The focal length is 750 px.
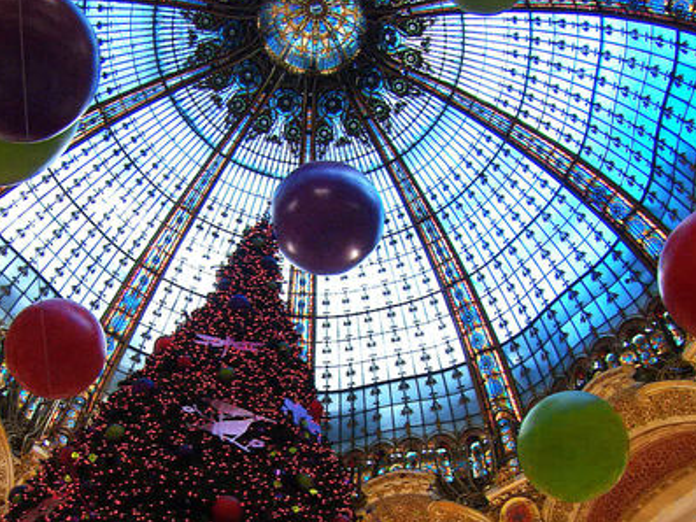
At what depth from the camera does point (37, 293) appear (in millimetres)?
16152

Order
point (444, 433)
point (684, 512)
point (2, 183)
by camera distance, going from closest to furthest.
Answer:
point (2, 183) → point (684, 512) → point (444, 433)

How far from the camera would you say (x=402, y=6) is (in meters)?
16.4

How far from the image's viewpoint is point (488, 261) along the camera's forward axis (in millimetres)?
17789

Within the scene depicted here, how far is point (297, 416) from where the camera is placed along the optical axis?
1069 centimetres

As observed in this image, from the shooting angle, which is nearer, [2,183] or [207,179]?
[2,183]

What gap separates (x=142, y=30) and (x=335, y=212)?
10.2 m

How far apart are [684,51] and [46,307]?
12.0 m

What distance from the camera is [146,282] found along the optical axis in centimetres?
1746

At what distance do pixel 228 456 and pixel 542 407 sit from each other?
12.8 ft

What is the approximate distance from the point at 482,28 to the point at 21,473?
13160 millimetres

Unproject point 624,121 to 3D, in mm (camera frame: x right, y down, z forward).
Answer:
(5626, -2835, 15604)

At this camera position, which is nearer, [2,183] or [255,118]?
[2,183]

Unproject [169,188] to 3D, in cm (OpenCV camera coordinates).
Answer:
(-428, -174, 1772)

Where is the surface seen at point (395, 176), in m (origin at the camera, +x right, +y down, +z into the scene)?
(1.13, -2.05, 18.20)

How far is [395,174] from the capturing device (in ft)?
59.8

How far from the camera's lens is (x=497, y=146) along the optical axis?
1728 centimetres

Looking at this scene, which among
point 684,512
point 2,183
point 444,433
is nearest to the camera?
point 2,183

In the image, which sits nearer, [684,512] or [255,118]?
[684,512]

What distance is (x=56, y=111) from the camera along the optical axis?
5.66 m

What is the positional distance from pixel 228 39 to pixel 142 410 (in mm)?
9837

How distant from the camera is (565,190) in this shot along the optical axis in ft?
55.4

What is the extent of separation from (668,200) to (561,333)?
353cm
